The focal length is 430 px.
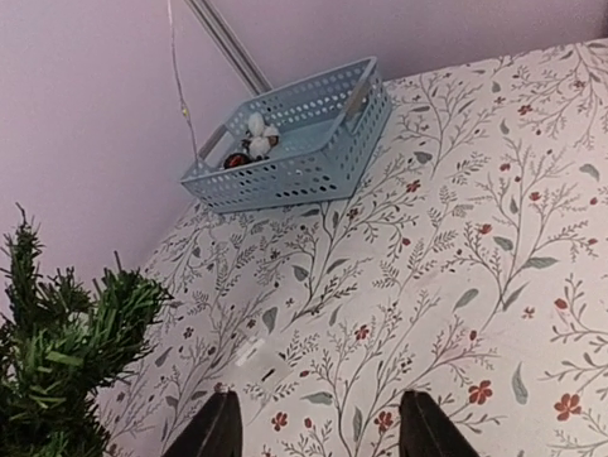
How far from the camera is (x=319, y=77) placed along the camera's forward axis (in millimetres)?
642

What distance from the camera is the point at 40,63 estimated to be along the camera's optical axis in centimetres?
58.3

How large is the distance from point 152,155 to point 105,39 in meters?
0.23

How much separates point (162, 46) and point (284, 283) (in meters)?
0.56

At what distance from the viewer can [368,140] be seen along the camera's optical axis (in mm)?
541

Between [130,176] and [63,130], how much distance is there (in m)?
0.15

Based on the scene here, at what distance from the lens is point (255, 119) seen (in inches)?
28.45

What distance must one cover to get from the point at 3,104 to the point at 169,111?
317 millimetres

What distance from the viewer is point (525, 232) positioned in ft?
1.09

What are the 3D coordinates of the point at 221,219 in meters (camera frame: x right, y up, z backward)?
(-0.128, 0.014, -0.658)

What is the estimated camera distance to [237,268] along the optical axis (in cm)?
54.1

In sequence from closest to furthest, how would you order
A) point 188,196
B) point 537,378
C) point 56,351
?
point 56,351, point 537,378, point 188,196

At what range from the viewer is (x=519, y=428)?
9.21 inches

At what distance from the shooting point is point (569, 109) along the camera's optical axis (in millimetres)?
394

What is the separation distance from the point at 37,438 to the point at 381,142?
50.8 centimetres

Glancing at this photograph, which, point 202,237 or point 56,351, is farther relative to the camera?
point 202,237

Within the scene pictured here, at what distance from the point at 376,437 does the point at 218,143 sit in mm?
546

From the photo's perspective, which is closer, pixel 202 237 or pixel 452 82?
pixel 452 82

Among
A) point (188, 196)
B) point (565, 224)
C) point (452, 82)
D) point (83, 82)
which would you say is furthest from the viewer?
point (188, 196)

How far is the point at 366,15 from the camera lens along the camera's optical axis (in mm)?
663

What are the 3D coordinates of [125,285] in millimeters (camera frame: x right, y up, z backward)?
(-91, -30, -206)

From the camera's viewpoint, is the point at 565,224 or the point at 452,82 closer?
the point at 565,224

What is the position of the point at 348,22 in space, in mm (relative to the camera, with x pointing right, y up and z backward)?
(77, 360, -691)
